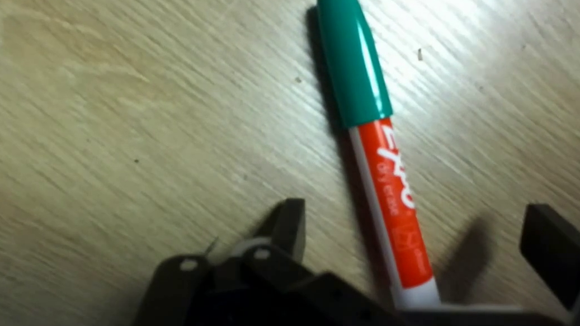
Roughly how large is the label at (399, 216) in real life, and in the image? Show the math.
Real size ≈ 6.5 cm
Edge pixels: (373, 122), (419, 285)
Apparent size = √((419 - 373)² + (285 - 122)²) = 169 px
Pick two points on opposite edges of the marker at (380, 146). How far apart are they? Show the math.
Real size ≈ 1.6 cm
Edge pixels: (355, 153), (396, 142)
Apparent size = √((396 - 355)² + (153 - 142)²) = 42 px
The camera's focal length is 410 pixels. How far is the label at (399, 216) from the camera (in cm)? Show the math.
Distance from the camera = focal length · real size / apparent size = 410 · 6.5 / 169 = 15.8 cm
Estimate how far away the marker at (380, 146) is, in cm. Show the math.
Distance from the camera = focal length · real size / apparent size = 410 · 1.6 / 42 = 15.6 cm
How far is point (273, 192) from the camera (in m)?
0.162
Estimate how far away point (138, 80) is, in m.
0.151
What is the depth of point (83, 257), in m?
0.148
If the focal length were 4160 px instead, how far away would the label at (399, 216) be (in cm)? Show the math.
Distance from the camera = focal length · real size / apparent size = 4160 · 6.5 / 169 = 160.0 cm
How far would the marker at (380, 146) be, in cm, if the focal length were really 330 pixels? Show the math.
Distance from the camera = focal length · real size / apparent size = 330 · 1.6 / 42 = 12.6 cm
